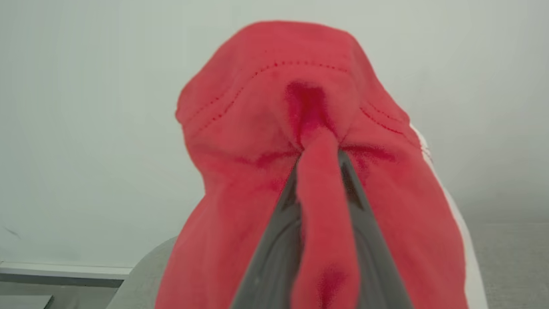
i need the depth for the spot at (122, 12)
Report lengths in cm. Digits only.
39.5
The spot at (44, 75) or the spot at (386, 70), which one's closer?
spot at (386, 70)
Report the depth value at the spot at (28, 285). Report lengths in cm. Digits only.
74.1
